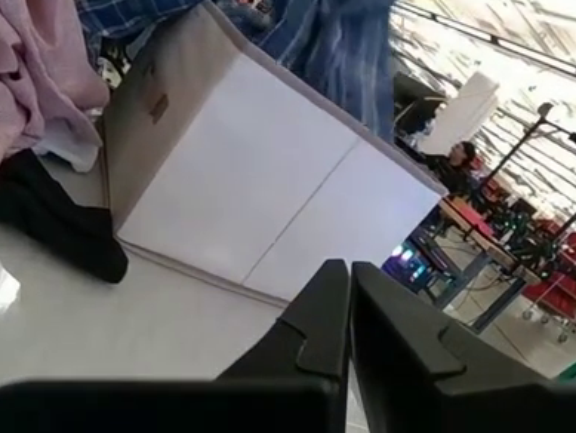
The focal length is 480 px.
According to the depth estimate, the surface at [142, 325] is 0.38 m from the camera.
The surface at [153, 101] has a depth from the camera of 0.48 m.
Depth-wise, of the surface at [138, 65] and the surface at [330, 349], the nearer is the surface at [330, 349].
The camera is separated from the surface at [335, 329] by 0.07 m.
